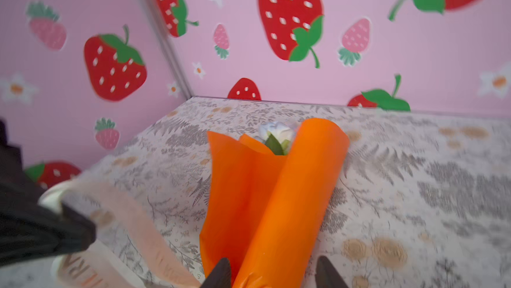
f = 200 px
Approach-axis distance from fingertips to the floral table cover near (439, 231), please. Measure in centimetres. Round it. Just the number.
12

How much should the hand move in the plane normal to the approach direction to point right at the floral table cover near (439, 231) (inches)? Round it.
right 9, down 4

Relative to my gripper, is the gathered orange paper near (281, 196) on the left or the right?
right

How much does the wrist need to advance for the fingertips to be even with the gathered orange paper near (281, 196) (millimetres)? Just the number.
135

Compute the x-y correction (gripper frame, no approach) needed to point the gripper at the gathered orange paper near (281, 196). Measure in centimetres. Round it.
right 1, down 6

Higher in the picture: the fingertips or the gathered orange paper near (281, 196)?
the gathered orange paper near (281, 196)

